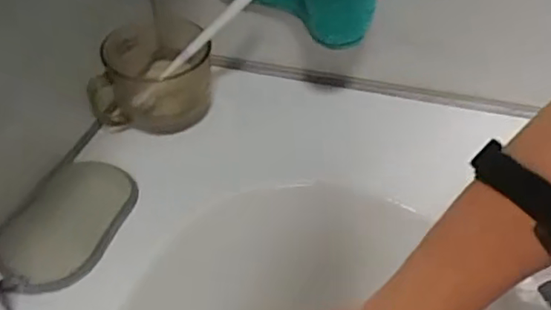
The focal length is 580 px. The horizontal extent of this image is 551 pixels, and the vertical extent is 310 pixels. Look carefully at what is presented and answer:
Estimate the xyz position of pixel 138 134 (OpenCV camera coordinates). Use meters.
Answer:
(-0.142, -0.021, 0.606)

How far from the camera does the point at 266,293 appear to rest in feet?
1.818

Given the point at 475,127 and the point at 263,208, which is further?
the point at 475,127

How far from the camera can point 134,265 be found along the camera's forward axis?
51.7cm

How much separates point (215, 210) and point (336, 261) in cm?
12.3

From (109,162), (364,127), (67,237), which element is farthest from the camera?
(364,127)

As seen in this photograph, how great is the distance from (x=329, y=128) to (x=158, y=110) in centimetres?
18.3

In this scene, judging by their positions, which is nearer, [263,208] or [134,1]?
[263,208]

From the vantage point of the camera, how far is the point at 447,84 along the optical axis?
61.0cm

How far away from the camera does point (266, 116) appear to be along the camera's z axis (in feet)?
2.093

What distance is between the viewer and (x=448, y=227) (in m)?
0.356

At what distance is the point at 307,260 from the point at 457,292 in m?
0.220

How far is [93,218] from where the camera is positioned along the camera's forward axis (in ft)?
1.698

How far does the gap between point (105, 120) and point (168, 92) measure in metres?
0.069

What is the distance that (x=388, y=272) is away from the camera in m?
0.554

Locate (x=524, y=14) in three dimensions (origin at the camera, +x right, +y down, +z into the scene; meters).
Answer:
(0.225, -0.127, 0.529)

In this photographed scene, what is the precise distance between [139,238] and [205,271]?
2.64 inches

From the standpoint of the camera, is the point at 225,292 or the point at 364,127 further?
the point at 364,127

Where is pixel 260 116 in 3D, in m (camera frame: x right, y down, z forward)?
(-0.017, -0.042, 0.637)

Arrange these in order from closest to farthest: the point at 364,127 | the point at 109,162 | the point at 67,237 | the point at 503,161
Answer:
the point at 503,161 → the point at 67,237 → the point at 109,162 → the point at 364,127

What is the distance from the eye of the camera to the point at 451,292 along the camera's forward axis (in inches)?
13.60

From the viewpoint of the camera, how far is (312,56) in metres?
0.665

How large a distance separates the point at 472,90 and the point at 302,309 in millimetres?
284
